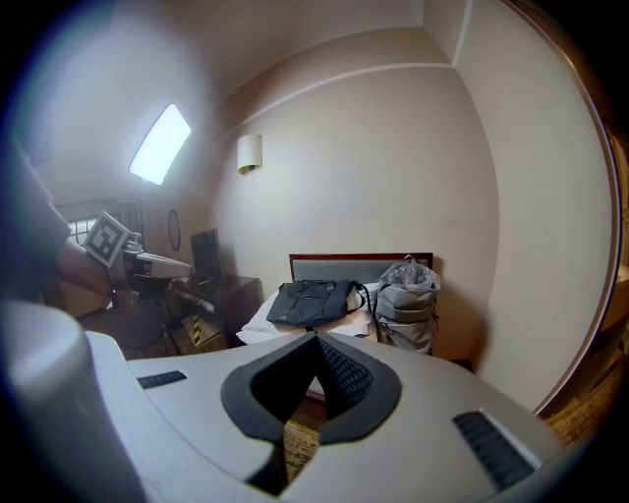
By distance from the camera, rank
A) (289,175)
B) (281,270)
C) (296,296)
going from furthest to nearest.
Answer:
1. (281,270)
2. (289,175)
3. (296,296)

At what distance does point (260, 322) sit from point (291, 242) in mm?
578

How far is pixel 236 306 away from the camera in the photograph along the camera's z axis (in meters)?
1.121

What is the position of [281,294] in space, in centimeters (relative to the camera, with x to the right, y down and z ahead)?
(-20.8, 24.1, 90.3)

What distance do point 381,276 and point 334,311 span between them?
12.29 inches

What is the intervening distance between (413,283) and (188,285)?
1.785 meters

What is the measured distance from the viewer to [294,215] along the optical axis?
1.026 m

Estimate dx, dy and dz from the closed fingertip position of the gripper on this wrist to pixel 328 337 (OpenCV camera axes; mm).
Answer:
(16, 4, -11)

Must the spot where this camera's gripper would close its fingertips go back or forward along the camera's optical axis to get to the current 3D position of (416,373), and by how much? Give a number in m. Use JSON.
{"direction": "back", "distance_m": 0.056}

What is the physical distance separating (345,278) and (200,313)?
60.03 inches

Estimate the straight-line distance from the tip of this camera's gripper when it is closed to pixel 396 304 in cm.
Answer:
54.3

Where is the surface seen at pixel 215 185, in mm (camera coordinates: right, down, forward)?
(-1123, -800, 1417)

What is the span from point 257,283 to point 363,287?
3.148ft

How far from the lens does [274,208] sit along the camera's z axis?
1.093m

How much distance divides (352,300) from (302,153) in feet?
3.262

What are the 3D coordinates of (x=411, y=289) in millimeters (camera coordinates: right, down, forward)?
(379, 132, 522)

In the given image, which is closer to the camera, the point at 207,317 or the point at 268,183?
the point at 268,183

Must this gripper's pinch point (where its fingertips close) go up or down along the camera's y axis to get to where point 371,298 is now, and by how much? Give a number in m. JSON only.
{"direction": "down", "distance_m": 0.172}

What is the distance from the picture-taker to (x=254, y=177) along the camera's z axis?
114.1 centimetres

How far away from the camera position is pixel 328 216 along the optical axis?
0.919m

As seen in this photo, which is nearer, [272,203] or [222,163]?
[272,203]

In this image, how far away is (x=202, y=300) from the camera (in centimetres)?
101.5

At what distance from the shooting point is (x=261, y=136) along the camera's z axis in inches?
40.73

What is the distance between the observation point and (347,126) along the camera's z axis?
75.8 centimetres

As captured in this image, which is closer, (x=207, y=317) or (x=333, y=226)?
(x=333, y=226)

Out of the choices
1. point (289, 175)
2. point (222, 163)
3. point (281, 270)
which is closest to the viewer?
point (289, 175)

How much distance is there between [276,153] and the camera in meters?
1.007
